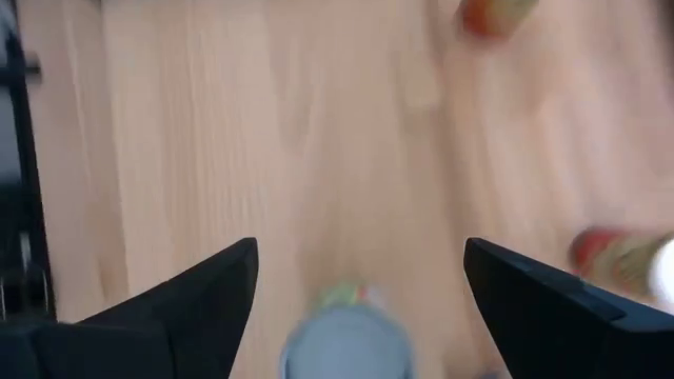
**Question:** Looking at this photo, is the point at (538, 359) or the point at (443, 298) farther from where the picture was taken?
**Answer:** the point at (443, 298)

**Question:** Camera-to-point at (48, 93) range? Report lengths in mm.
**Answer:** 404 mm

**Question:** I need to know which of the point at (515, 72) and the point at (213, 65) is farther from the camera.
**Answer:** the point at (515, 72)

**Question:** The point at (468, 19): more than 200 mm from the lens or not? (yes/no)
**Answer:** yes

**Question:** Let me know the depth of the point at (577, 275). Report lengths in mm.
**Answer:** 354 mm

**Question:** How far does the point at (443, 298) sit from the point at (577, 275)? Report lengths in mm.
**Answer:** 142 mm

